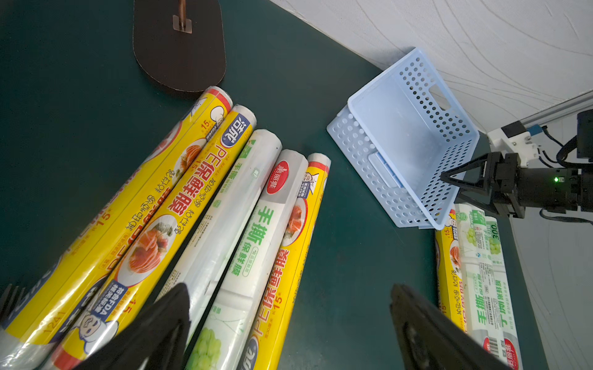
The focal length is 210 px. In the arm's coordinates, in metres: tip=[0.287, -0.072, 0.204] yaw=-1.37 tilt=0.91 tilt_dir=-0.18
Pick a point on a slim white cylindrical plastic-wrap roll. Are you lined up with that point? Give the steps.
Slim white cylindrical plastic-wrap roll: pixel (200, 265)
Going straight down, the gripper lands at: (229, 275)
Gap right in the picture ≈ -0.031 m
Gap up in the picture ≈ 0.011 m
Picture right, in the arm's axes = (cos(yaw), sin(yaw)) = (cos(-1.37), sin(-1.37)) = (0.199, -0.980)
Picture up, in the arm's axes = (-sin(yaw), cos(yaw)) = (0.980, 0.199)
Move = gap right × picture right + gap up × picture up = -0.031 × (0.199, -0.980) + 0.011 × (0.980, 0.199) = (0.005, 0.033) m
Target = tip + move = (0.287, -0.072) + (0.005, 0.033) = (0.292, -0.039) m
Length of the move = √(0.005² + 0.033²) = 0.033 m
Lined up (within 0.02 m)? 0.033 ≥ 0.02, so no
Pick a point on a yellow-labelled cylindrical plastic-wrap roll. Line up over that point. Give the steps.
Yellow-labelled cylindrical plastic-wrap roll: pixel (81, 271)
Going straight down, the gripper lands at: (229, 275)
Gap right in the picture ≈ -0.127 m
Gap up in the picture ≈ 0.007 m
Picture right, in the arm's axes = (cos(yaw), sin(yaw)) = (cos(-1.37), sin(-1.37)) = (0.199, -0.980)
Picture up, in the arm's axes = (-sin(yaw), cos(yaw)) = (0.980, 0.199)
Move = gap right × picture right + gap up × picture up = -0.127 × (0.199, -0.980) + 0.007 × (0.980, 0.199) = (-0.018, 0.126) m
Target = tip + move = (0.287, -0.072) + (-0.018, 0.126) = (0.269, 0.054) m
Length of the move = √((-0.018)² + 0.126²) = 0.127 m
Lined up to begin with (within 0.02 m)? 0.127 ≥ 0.02, so no
